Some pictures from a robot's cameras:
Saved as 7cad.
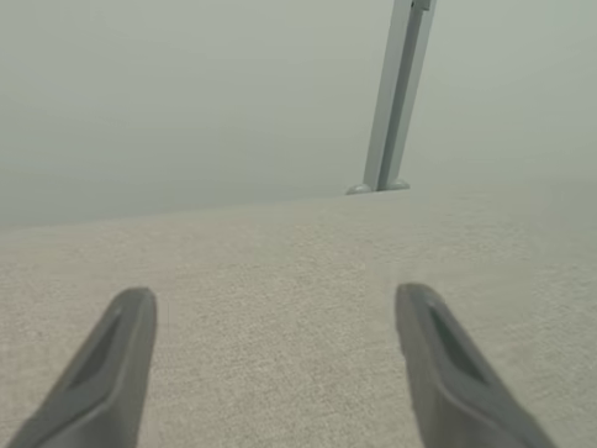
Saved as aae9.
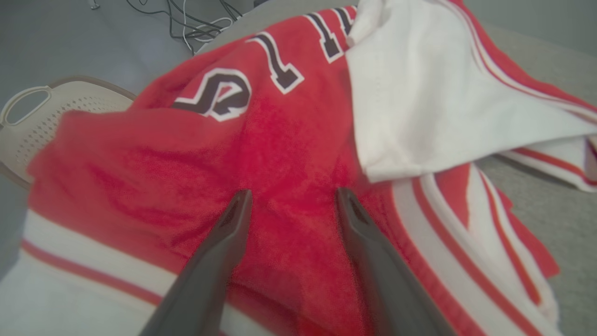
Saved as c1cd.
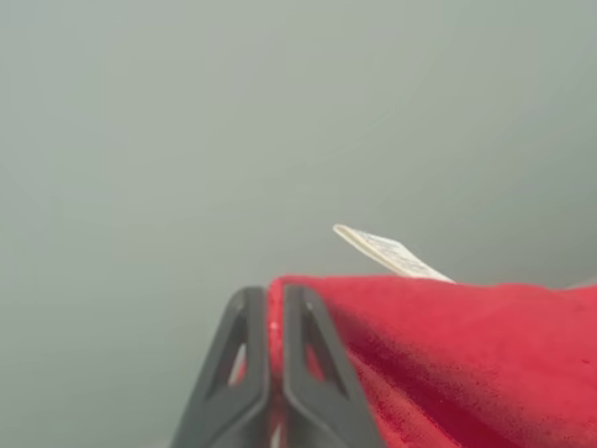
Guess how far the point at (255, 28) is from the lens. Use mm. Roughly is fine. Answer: 556 mm
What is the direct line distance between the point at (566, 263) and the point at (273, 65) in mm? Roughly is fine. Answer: 449 mm
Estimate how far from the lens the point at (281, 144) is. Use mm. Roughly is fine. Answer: 605 mm
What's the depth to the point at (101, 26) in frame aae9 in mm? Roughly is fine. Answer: 974 mm
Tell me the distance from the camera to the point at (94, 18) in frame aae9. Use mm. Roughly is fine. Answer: 1002 mm
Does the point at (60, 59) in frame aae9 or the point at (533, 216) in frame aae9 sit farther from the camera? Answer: The point at (60, 59) in frame aae9
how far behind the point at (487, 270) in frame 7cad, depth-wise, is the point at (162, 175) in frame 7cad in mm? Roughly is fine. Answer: 310 mm
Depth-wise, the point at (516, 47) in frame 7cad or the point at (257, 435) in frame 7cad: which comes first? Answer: The point at (257, 435) in frame 7cad
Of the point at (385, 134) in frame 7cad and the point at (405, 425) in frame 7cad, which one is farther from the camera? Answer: The point at (385, 134) in frame 7cad
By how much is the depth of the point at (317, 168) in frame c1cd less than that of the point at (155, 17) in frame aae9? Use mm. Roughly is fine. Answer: 373 mm
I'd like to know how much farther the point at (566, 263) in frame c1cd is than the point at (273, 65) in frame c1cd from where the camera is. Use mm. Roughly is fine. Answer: 188 mm
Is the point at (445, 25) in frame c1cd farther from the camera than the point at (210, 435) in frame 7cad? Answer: Yes
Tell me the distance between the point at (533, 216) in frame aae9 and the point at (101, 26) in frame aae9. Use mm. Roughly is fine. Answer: 1456 mm
